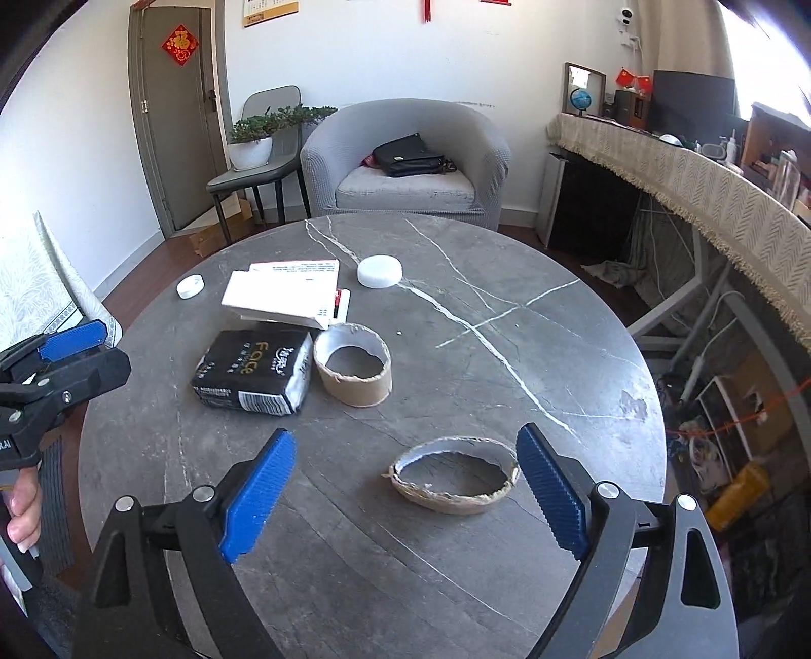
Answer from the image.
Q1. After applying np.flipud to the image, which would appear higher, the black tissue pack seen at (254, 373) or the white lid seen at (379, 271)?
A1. the black tissue pack

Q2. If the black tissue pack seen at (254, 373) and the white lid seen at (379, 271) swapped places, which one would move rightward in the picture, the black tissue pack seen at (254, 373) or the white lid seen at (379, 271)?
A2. the black tissue pack

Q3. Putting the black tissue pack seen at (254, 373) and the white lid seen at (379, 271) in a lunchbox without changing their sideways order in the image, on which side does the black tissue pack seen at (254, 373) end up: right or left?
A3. left

